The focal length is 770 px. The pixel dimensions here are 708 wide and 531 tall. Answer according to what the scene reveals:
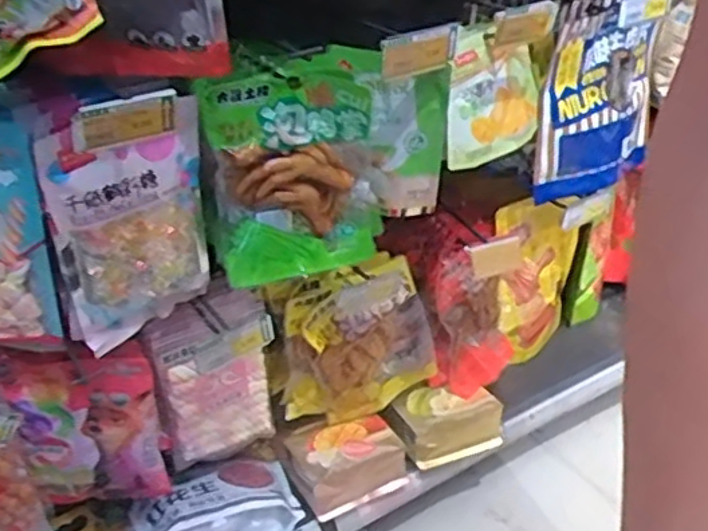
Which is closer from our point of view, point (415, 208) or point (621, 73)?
point (415, 208)

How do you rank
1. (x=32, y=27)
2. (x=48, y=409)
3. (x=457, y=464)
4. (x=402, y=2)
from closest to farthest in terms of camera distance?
(x=32, y=27) < (x=48, y=409) < (x=402, y=2) < (x=457, y=464)

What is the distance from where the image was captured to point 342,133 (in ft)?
2.71

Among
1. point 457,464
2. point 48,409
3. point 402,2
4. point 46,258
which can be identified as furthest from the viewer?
point 457,464

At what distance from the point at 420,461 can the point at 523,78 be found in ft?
1.77

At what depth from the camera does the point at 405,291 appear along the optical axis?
102.0 cm

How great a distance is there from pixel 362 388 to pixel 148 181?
452 millimetres

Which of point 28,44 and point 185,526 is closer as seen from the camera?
point 28,44

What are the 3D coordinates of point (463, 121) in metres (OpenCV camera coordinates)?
(0.132, -0.174, 0.934)

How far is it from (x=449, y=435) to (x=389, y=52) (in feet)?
1.83

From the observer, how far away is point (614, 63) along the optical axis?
1.06 metres

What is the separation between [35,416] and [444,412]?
0.55 metres

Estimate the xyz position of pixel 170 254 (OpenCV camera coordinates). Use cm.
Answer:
(-19.4, -1.2, 81.9)

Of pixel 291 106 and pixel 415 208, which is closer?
pixel 291 106

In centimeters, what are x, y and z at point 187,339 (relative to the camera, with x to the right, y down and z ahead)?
(-19.6, 8.7, 90.7)

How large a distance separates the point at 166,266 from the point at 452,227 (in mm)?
459

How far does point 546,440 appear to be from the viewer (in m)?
1.30

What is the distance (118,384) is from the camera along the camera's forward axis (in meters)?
0.85

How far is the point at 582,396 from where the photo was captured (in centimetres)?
126.4

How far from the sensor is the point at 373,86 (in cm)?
87.5

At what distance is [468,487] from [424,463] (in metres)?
0.18

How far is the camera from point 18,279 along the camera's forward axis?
2.506 ft

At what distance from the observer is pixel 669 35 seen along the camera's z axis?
114.0 cm
